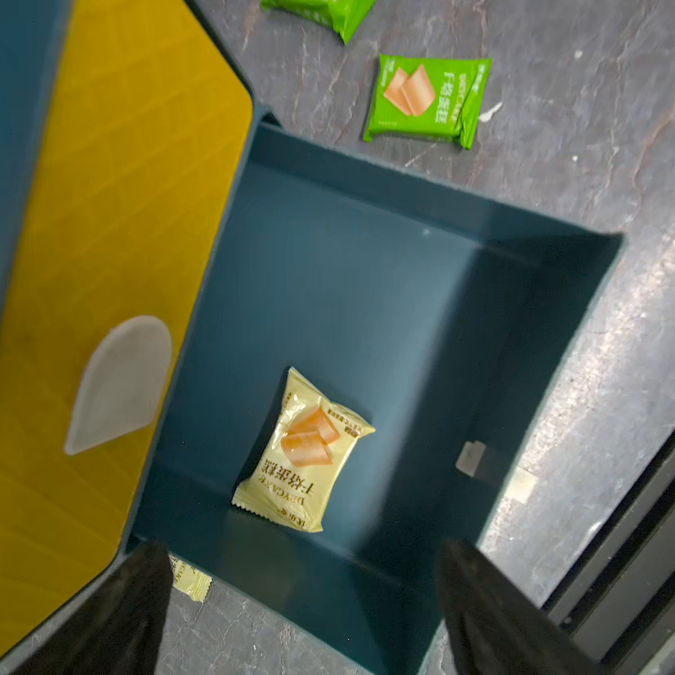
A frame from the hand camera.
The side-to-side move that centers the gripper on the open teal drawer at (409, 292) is 5.8 cm right.
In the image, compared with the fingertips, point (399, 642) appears lower.
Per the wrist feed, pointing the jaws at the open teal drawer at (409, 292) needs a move up.
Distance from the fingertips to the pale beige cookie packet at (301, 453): 10.5 cm.
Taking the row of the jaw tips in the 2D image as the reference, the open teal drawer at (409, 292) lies above it.
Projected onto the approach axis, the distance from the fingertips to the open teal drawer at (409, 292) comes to 13.3 cm.
